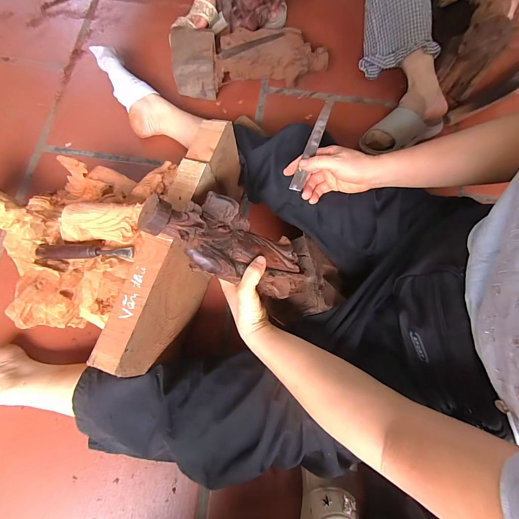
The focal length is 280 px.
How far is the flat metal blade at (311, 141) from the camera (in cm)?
44.1
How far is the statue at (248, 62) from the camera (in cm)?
69.9
